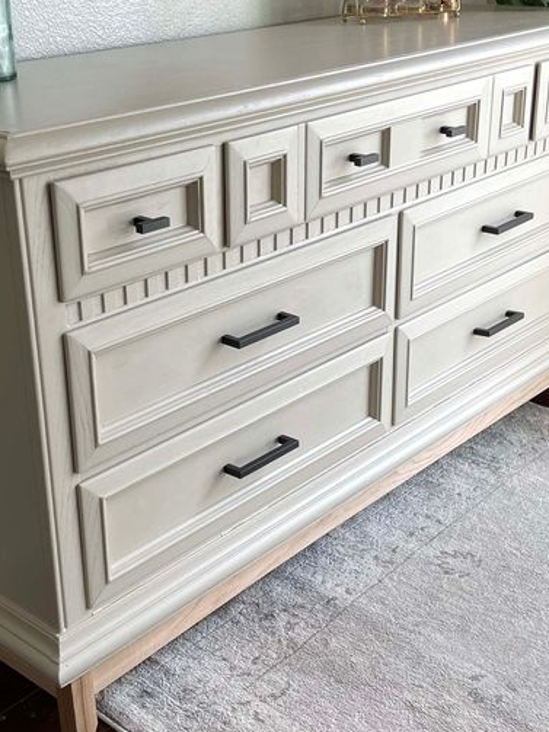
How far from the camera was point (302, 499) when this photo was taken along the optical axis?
190 cm

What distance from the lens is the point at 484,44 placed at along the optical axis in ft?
6.50

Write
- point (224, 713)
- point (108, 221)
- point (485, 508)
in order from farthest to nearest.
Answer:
point (485, 508) > point (224, 713) > point (108, 221)

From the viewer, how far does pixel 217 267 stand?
1.60m

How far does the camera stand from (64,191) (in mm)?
1341

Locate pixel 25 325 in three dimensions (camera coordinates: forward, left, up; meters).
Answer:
(1.37, 0.31, 0.05)

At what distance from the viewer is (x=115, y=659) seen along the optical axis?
1640 millimetres

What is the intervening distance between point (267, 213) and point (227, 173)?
0.36 ft

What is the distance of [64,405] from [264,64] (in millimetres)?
678

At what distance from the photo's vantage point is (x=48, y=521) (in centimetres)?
148

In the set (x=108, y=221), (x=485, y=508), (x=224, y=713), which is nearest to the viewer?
(x=108, y=221)

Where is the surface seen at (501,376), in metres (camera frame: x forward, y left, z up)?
(2.41, -0.49, -0.02)

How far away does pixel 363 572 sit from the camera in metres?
2.06

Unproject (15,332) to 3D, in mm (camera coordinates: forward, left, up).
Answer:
(1392, 324, 42)

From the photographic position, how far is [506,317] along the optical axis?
2347mm

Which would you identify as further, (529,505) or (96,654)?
(529,505)

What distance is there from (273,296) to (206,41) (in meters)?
0.64

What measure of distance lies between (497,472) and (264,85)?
45.6 inches

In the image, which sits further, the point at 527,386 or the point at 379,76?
the point at 527,386

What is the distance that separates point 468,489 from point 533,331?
1.35ft

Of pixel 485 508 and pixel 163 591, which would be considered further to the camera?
pixel 485 508

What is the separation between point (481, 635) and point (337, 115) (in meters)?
0.89

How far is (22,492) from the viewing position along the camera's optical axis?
1506 millimetres
